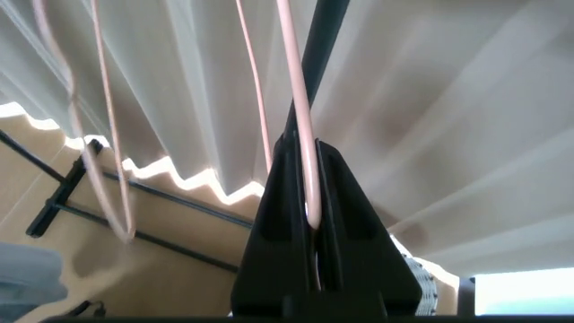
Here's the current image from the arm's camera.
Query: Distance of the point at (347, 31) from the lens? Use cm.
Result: 41.7 cm.
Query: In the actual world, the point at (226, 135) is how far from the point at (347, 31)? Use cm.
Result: 46.1 cm.
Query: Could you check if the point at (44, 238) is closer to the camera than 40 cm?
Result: No.
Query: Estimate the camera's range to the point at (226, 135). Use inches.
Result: 31.0 in.
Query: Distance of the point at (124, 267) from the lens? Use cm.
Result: 95.6 cm.
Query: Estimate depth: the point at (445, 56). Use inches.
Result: 16.2 in.
